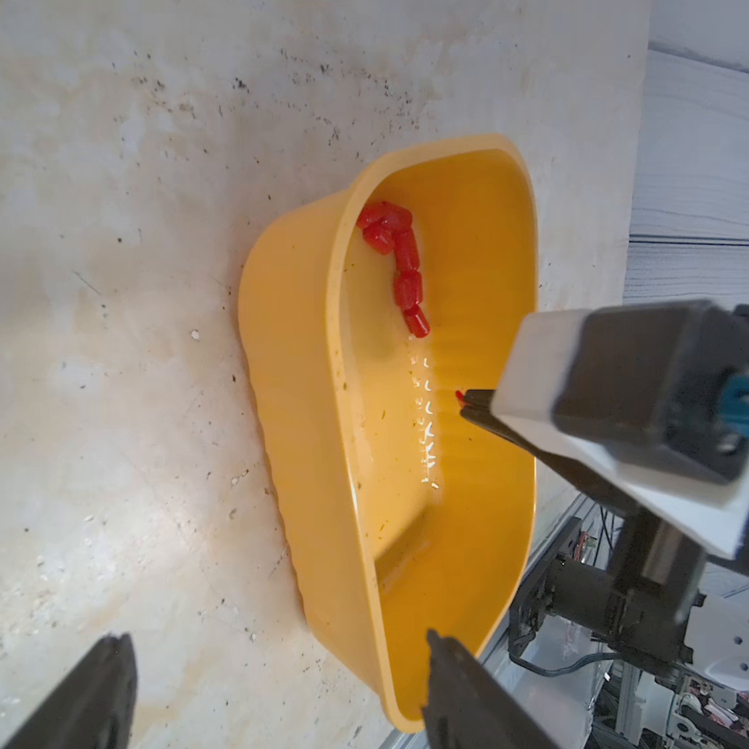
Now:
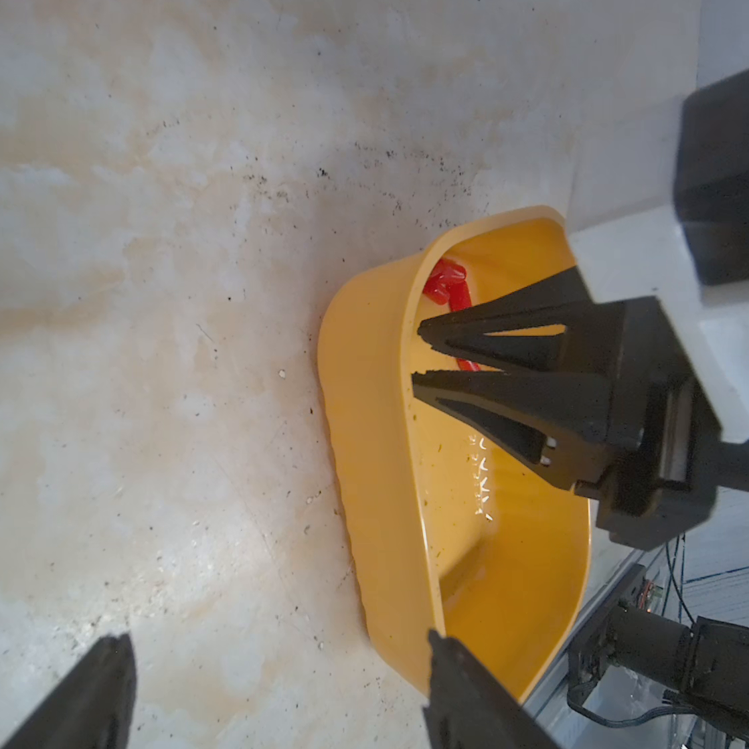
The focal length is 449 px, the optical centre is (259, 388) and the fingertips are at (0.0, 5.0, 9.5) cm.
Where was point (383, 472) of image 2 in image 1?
[313, 450]
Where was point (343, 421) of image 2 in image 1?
[269, 394]
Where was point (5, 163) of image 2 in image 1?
out of view
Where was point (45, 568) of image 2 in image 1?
out of view
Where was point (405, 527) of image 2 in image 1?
[338, 515]
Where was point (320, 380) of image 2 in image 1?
[242, 343]
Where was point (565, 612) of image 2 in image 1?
[510, 579]
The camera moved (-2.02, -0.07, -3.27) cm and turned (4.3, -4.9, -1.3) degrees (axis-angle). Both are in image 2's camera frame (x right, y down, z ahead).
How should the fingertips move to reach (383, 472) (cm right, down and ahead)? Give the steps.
Match in image 1: (313, 450)
Lens distortion: small
Without the rotation = (313, 450) rotated by (-4.3, 4.9, 1.3) degrees = (352, 488)
Disparity in x = 352 − 383 = -31 px
Pixels from centre = 352 − 259 = 93 px
Depth = (focal length × move right − pixels from centre × move ahead) ÷ disparity = (449 × (-2.02) − 93 × (-3.27)) ÷ (-31) = (-906.98 − (-304.11)) ÷ (-31) = -602.87 ÷ (-31) = 19.4 cm
Right of the camera ≈ 5.4 cm
Down from the camera ≈ 3.4 cm
From the fingertips = (right, down, depth) − fingertips = (5.4, 3.4, 19.4) − (0.0, 5.0, 9.5) = (5.4, -1.6, 9.9) cm
Between the fingers? no
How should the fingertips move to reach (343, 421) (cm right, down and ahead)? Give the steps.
Match in image 1: (269, 394)
Lens distortion: small
Without the rotation = (269, 394) rotated by (-4.3, 4.9, 1.3) degrees = (307, 429)
Disparity in x = 307 − 343 = -36 px
Pixels from centre = 307 − 259 = 48 px
Depth = (focal length × move right − pixels from centre × move ahead) ÷ disparity = (449 × (-2.02) − 48 × (-3.27)) ÷ (-36) = (-906.98 − (-156.96)) ÷ (-36) = -750.02 ÷ (-36) = 20.8 cm
Right of the camera = (x − centre x) × depth ÷ focal length = (343 − 259) × 20.8 ÷ 449 = 3.9 cm
Down from the camera = (y − centre y) × depth ÷ focal length = (421 − 388) × 20.8 ÷ 449 = 1.5 cm
From the fingertips = (right, down, depth) − fingertips = (3.9, 1.5, 20.8) − (0.0, 5.0, 9.5) = (3.9, -3.5, 11.3) cm
Between the fingers? no
